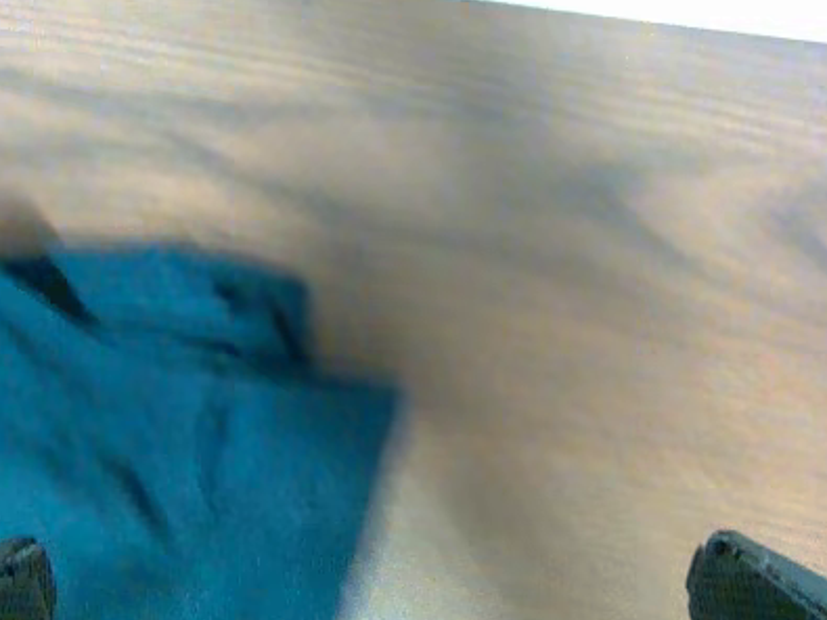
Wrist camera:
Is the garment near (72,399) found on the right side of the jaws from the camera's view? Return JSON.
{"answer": false}
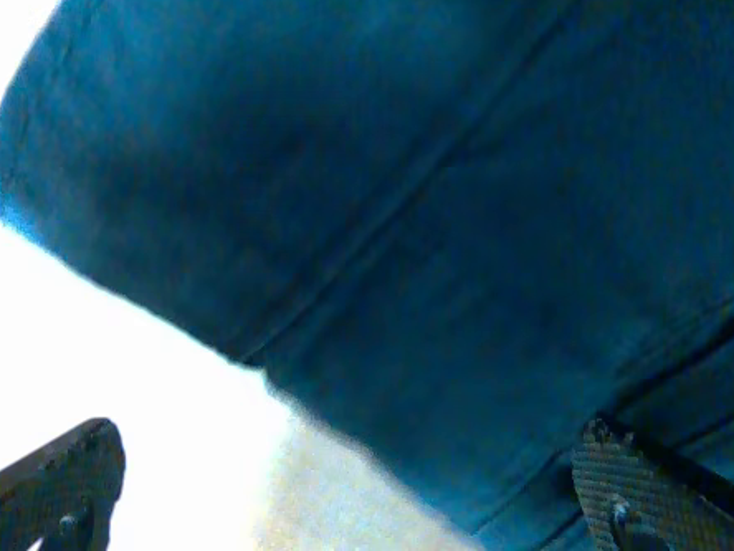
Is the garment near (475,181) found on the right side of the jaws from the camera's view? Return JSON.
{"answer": true}
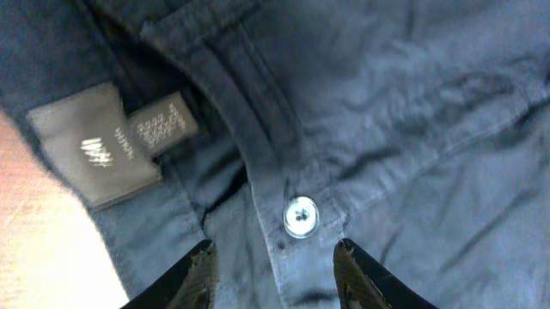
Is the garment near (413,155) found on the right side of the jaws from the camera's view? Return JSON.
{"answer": true}
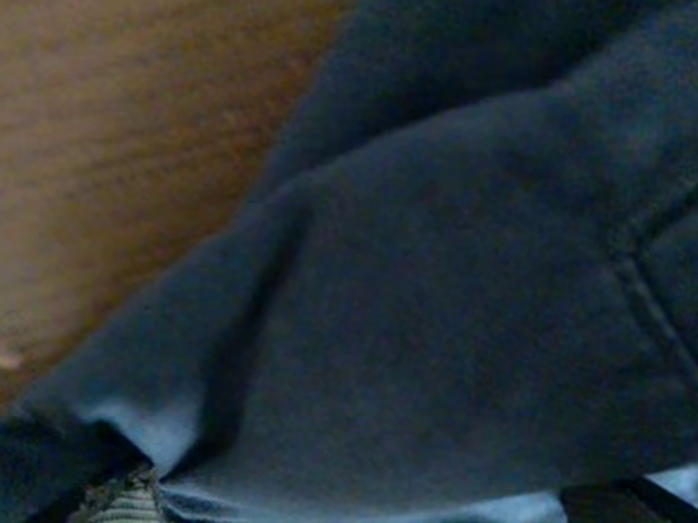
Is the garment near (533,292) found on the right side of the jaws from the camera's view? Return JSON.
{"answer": true}
